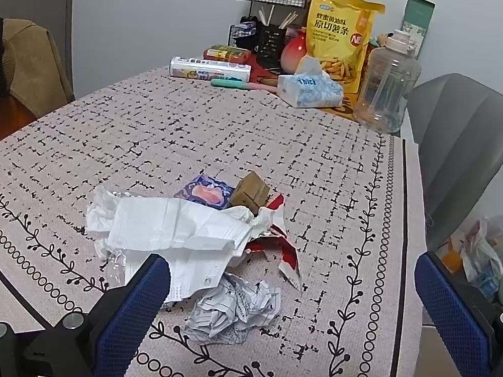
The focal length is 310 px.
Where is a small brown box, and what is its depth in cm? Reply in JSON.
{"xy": [251, 193], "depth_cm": 34.8}
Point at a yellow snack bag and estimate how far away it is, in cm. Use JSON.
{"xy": [341, 37], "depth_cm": 77.9}
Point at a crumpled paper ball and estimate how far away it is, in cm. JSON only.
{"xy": [236, 308], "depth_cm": 21.4}
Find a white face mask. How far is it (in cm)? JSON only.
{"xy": [171, 228], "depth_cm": 23.0}
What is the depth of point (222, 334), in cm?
22.5
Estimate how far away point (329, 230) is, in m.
0.373
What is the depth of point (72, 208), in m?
0.299
